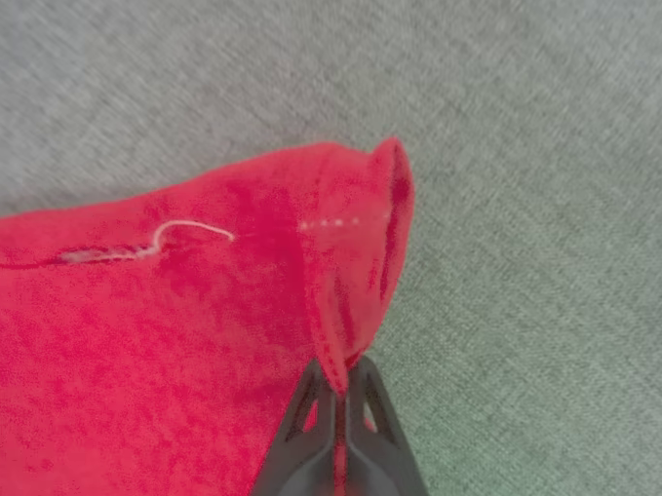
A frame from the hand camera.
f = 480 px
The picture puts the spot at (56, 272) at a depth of 0.107 meters.
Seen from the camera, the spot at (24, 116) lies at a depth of 0.113 meters.
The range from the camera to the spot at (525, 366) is 0.122 meters.
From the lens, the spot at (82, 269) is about 0.107 meters away.
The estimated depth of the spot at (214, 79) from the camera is 0.118 meters.
